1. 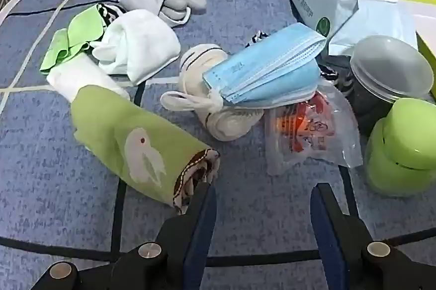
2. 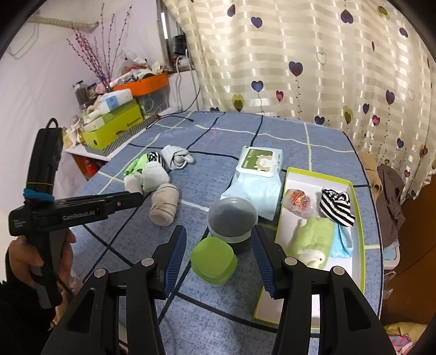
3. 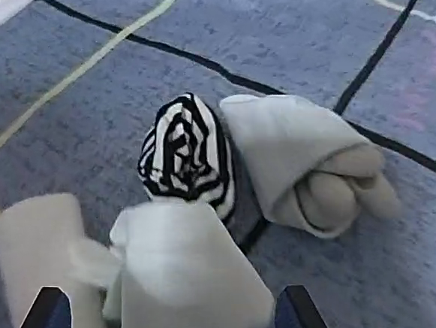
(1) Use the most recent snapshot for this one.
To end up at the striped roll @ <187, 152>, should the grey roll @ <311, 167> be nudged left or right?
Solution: left
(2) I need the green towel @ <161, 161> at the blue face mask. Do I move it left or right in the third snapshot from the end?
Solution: right
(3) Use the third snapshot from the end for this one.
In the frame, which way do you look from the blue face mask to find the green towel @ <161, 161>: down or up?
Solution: down
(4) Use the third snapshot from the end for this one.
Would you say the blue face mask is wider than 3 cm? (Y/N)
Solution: Y
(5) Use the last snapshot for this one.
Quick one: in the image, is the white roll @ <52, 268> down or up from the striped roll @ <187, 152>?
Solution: down
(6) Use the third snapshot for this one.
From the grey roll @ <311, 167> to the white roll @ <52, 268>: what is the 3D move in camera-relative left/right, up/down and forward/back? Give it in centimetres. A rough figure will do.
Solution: 11 cm to the left, then 5 cm down, then 1 cm forward
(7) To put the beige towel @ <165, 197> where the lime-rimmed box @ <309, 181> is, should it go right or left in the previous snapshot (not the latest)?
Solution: right
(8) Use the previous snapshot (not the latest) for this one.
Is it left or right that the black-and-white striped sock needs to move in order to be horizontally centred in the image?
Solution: left
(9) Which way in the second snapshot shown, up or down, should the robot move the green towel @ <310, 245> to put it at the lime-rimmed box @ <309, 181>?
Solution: up
